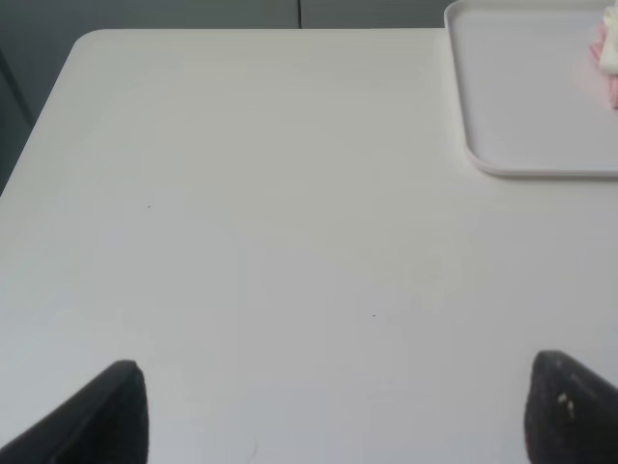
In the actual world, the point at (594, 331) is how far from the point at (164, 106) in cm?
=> 42.3 centimetres
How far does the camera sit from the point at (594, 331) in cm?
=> 41.6 centimetres
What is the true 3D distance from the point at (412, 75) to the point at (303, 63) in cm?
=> 11.4 centimetres
